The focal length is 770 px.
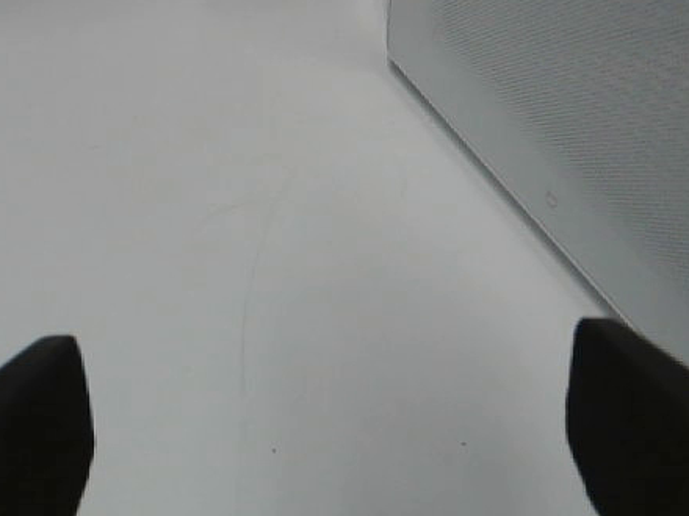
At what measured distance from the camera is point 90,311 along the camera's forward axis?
0.42 metres

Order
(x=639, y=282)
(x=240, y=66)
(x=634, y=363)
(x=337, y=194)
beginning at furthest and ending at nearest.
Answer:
(x=240, y=66), (x=337, y=194), (x=639, y=282), (x=634, y=363)

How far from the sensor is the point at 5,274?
43.0 cm

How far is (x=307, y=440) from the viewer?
37.3 centimetres

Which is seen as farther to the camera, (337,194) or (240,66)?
(240,66)

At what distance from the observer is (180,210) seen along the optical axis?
45.9cm

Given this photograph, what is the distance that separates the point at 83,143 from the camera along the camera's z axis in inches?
19.38

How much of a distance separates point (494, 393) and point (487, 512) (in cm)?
5.8

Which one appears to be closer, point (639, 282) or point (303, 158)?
point (639, 282)

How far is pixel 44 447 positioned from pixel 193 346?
0.989 ft

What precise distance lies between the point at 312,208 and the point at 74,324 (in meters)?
0.15

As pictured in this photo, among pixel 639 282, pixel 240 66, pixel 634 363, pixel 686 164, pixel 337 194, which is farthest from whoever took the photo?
pixel 240 66

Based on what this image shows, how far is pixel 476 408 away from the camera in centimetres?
38.3

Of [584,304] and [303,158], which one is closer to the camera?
[584,304]

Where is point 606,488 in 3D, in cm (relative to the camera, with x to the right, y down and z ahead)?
(3.7, 3.2, 11.3)

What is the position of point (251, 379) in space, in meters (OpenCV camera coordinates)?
(-0.047, 0.061, 0.393)

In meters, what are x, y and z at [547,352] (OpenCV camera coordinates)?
(0.103, 0.048, 0.402)

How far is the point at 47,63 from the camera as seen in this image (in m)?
0.54

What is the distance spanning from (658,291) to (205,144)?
28.0 cm

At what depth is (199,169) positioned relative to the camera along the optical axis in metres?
0.48

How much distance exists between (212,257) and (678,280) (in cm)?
24.2

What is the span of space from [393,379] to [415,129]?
18.1 centimetres

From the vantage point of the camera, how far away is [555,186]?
42.7 cm
